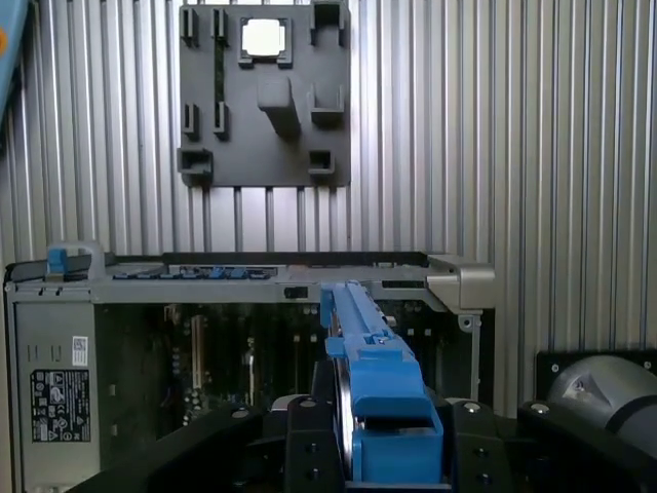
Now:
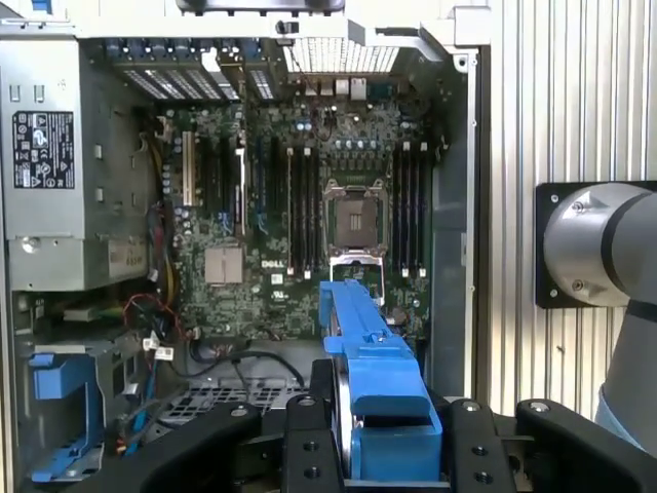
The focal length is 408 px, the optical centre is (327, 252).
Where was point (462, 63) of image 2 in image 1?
[466, 322]
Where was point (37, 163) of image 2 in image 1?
[54, 418]
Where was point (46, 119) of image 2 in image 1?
[63, 377]
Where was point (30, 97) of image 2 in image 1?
[47, 356]
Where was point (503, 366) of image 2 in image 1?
out of view
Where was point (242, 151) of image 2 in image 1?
[251, 360]
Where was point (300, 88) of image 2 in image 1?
hidden
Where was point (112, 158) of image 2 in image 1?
[125, 382]
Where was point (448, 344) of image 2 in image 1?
out of view
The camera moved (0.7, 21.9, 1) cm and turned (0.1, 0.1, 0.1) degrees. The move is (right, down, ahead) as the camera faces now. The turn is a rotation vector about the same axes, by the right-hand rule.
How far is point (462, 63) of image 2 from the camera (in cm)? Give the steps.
In image 1: (466, 322)
Lens distortion: small
With the camera's turn undone = (466, 322) rotated by (-0.1, -0.1, -0.1) degrees = (465, 322)
Shift in y = 322 - 63 = 259 px
Pixels from centre = 322 - 252 = 70 px
Depth = (focal length * move down - pixels from centre * move ahead) / shift = (408 * 21.9 - 70 * 1) / 259 = (8935.2 - 70) / 259 = 8865.2 / 259 = 34.2 cm
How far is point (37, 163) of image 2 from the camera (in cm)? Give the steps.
In image 1: (54, 418)
Lens distortion: small
With the camera's turn undone = (54, 418) rotated by (-0.1, -0.1, -0.1) degrees = (53, 420)
Shift in y = 420 - 163 = 257 px
Pixels from centre = 420 - 252 = 168 px
Depth = (focal length * move down - pixels from centre * move ahead) / shift = (408 * 21.9 - 168 * 1) / 257 = (8935.2 - 168) / 257 = 8767.2 / 257 = 34.1 cm
